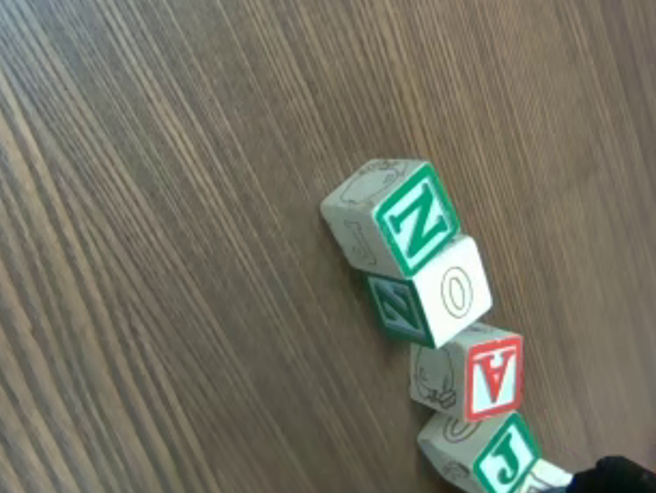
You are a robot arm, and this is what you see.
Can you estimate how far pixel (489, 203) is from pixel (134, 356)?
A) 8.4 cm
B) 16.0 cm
B)
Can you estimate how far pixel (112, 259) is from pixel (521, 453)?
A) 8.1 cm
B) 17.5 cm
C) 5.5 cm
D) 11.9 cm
B)
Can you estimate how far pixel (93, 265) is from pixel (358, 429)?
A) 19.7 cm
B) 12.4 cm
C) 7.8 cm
B)
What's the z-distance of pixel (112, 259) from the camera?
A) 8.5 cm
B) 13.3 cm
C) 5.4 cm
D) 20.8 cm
D)
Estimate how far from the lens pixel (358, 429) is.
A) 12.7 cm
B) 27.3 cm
B)
